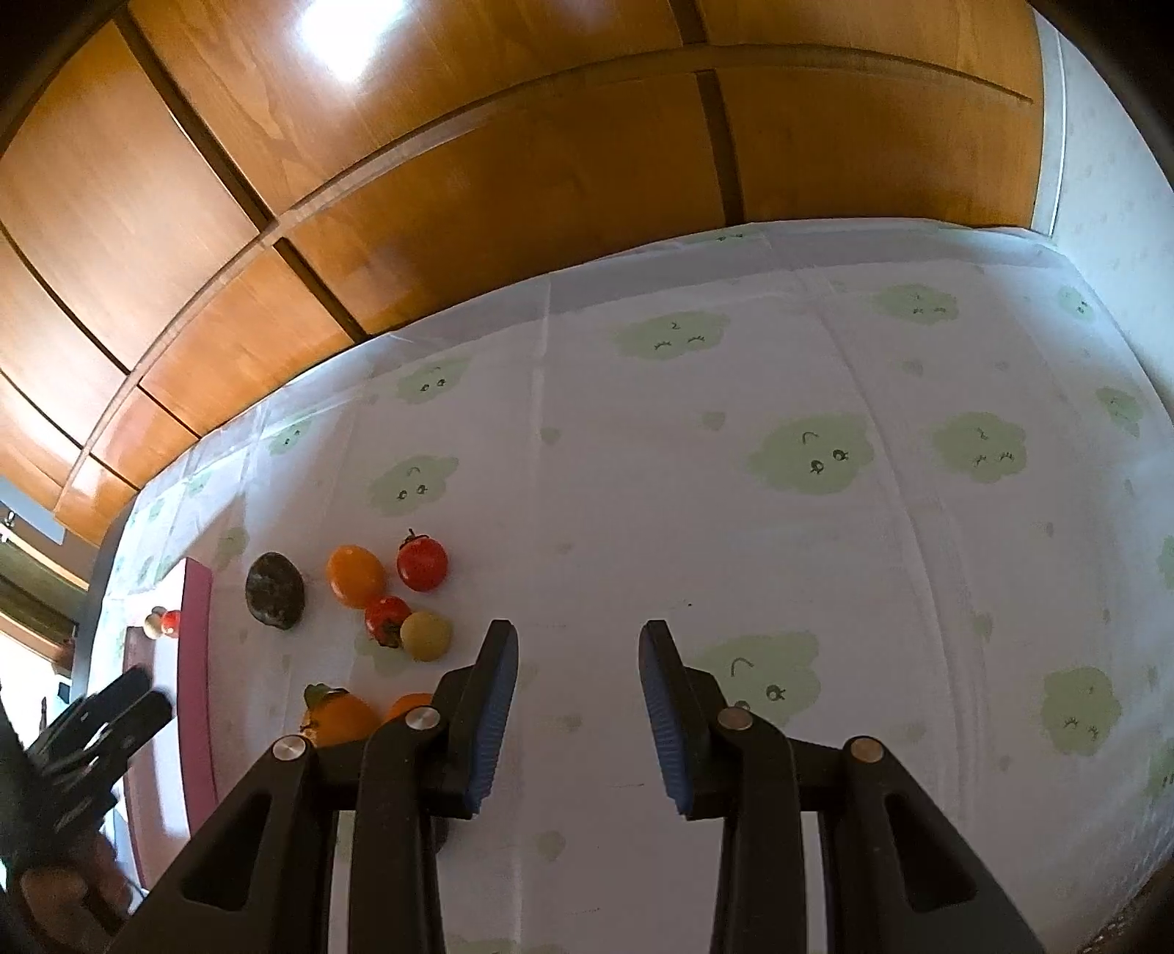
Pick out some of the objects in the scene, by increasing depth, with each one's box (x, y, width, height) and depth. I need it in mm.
1. small orange fruit: [299, 684, 82, 64]; 180 mm
2. yellow round fruit: [400, 611, 53, 51]; 206 mm
3. red tomato: [365, 596, 47, 52]; 213 mm
4. red tomato: [396, 530, 52, 62]; 225 mm
5. small orange fruit: [326, 545, 61, 65]; 227 mm

